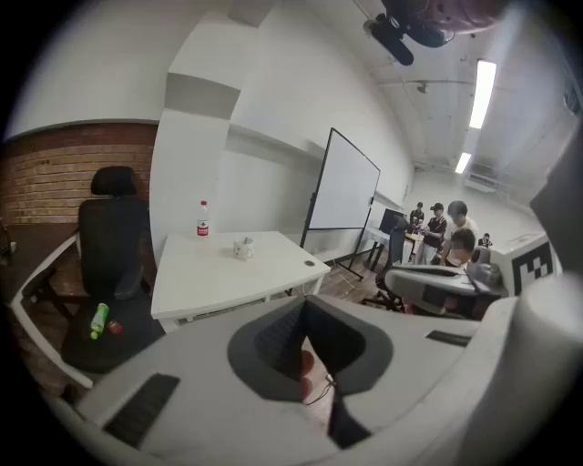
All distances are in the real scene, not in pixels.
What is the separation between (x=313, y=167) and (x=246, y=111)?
877 mm

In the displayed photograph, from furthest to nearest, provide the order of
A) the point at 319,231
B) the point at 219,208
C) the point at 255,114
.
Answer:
1. the point at 319,231
2. the point at 219,208
3. the point at 255,114

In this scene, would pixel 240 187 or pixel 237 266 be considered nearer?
pixel 237 266

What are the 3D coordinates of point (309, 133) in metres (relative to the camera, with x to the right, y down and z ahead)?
(0.113, -0.848, 1.034)

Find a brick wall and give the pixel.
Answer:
[56, 177]

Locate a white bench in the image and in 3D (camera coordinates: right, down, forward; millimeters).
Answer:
[229,273], at (-278, 175, 526)

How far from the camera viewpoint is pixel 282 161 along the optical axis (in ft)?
3.760

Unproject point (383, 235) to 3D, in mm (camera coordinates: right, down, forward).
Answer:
(1700, 73, 2400)

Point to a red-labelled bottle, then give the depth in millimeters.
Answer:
[201, 218], 647 millimeters

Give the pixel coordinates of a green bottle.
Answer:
[100,320]

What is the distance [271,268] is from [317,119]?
50.46 inches

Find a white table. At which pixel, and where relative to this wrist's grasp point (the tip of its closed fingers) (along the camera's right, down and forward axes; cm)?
(209, 278), offset (-34.2, 12.8, 35.8)

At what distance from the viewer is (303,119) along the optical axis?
95.2 cm

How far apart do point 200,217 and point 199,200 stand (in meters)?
0.151

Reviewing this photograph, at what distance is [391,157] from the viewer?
2320 millimetres

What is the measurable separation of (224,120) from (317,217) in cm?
100.3

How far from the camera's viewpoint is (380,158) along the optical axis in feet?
6.639

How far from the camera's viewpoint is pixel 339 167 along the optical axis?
1.174m

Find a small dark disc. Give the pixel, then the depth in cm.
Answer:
(311, 264), 78.0 cm

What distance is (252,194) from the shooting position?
43.03 inches

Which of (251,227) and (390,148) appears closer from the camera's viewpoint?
(251,227)

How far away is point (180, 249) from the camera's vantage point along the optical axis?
1.808 ft

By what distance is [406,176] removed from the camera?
11.664 feet
